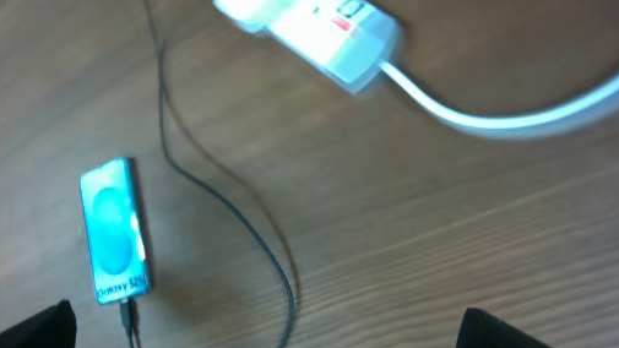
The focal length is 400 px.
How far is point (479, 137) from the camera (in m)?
0.300
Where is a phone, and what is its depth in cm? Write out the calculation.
Location: (108, 183)
Edge pixels: (105, 163), (125, 298)
Apparent size = √((125 − 105)² + (298 − 163)²) = 136 px
True size ≈ 14.4 cm
Distance from the camera = focal length × true size ÷ apparent size = 400 × 14.4 ÷ 136 = 42.4 cm
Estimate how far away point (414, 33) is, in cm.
33.3
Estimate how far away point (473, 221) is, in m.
0.293
